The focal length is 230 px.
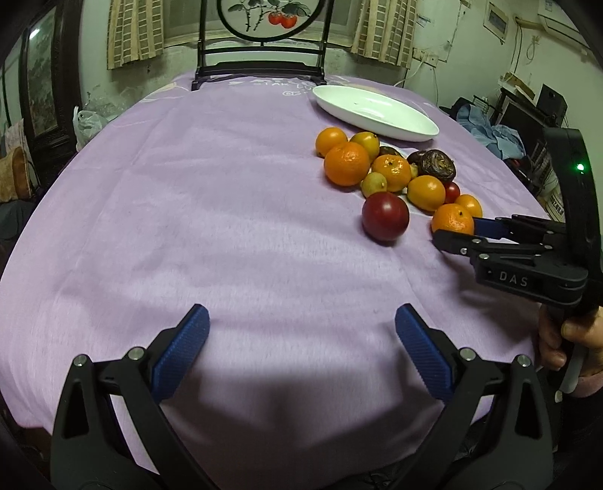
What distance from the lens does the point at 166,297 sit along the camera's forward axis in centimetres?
13.2

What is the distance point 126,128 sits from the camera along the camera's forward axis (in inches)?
12.02

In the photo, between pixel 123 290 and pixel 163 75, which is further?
pixel 163 75

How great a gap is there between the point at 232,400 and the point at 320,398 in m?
0.046

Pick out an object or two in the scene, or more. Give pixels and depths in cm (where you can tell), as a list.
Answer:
- round painted panel (260, 22)
- plum (384, 215): 16.8 cm

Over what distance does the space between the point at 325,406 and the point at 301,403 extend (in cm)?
1.3

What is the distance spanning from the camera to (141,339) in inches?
4.16

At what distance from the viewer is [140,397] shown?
0.042m

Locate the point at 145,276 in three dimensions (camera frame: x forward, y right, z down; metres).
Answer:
(0.139, -0.113, 0.027)

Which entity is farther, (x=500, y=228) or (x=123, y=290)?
(x=500, y=228)

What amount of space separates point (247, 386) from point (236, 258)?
0.298ft

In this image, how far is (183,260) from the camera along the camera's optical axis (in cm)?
15.5

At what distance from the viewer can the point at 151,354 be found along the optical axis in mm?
64

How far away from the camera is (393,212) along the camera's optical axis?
167 mm

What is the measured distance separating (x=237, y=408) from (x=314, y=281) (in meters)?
0.096

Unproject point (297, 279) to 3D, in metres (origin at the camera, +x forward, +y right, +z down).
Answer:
(0.157, -0.003, 0.027)

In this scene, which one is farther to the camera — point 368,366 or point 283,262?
point 283,262

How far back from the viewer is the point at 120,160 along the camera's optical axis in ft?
0.777
